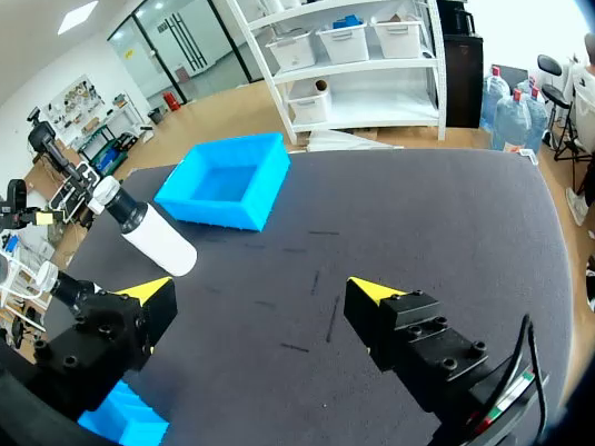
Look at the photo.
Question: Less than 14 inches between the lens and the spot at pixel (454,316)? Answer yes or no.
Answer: yes

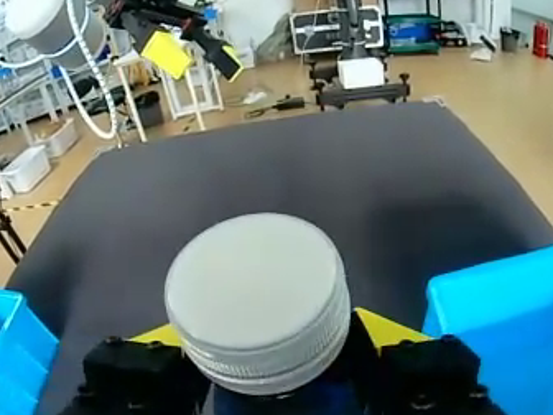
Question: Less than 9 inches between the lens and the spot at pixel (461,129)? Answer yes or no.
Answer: no

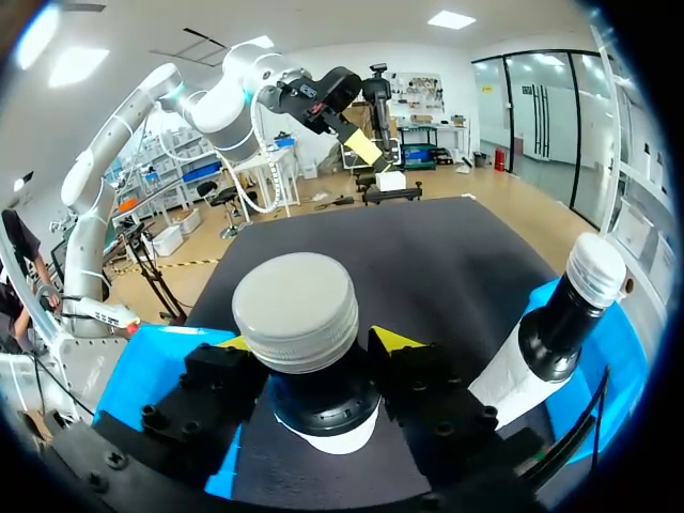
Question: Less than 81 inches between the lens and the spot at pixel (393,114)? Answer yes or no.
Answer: no

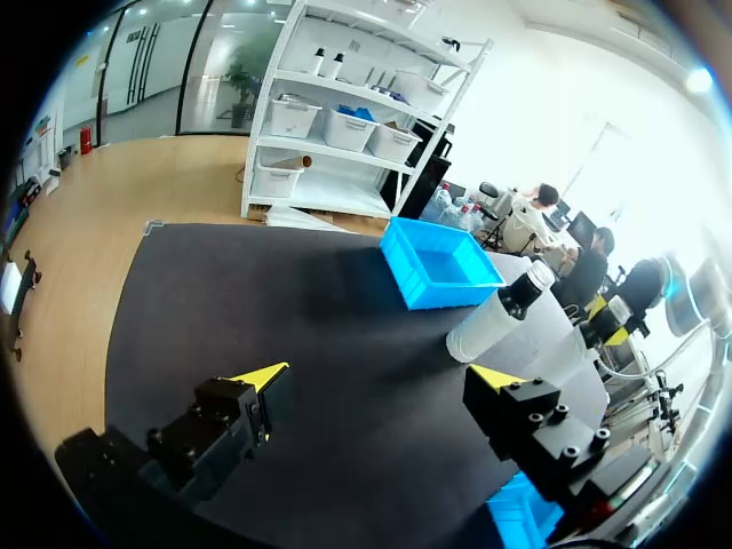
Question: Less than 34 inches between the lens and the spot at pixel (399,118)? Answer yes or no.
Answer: no

